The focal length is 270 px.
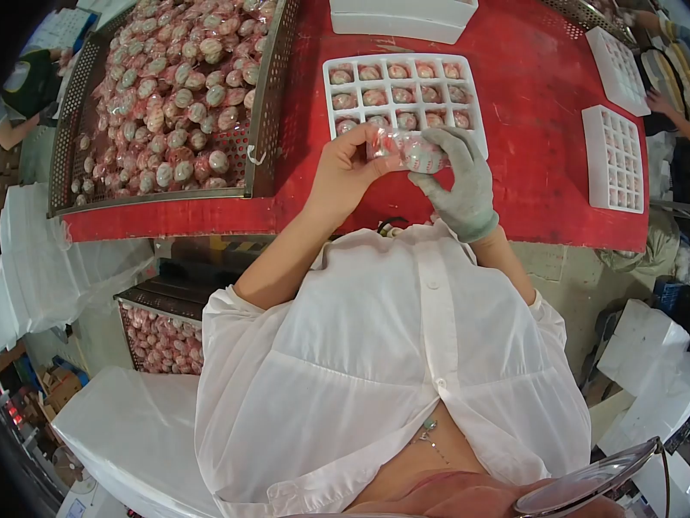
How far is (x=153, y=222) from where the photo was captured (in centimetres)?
62.5

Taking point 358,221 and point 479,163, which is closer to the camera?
point 479,163

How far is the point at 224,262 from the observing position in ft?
4.52

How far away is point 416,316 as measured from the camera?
213mm

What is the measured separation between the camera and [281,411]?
16.9cm

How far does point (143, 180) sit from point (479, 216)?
696mm

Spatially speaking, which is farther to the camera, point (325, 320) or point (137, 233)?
point (137, 233)

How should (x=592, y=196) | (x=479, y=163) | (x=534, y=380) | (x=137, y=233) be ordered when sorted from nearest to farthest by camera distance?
1. (x=534, y=380)
2. (x=479, y=163)
3. (x=592, y=196)
4. (x=137, y=233)

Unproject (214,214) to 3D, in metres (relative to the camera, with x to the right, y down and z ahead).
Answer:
(-0.327, -0.111, 0.603)

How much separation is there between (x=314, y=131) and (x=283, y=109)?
0.319 feet

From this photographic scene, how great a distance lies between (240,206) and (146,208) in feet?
1.11

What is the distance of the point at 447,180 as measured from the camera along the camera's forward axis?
0.28 metres

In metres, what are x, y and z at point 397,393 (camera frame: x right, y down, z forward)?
(0.036, 0.098, 0.173)

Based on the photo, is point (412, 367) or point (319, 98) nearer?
point (412, 367)

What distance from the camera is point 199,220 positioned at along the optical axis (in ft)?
2.00

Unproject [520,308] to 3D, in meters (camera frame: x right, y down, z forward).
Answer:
(0.161, 0.046, 0.205)

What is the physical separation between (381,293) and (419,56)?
1.717 feet

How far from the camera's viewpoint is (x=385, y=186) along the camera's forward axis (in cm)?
57.2

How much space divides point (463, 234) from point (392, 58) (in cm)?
42.8

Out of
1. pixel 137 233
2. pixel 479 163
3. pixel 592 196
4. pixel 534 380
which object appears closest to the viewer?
pixel 534 380

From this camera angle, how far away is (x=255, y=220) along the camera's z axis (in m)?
0.60

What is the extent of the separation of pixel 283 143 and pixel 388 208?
0.932ft

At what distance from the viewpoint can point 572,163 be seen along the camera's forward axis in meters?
0.52
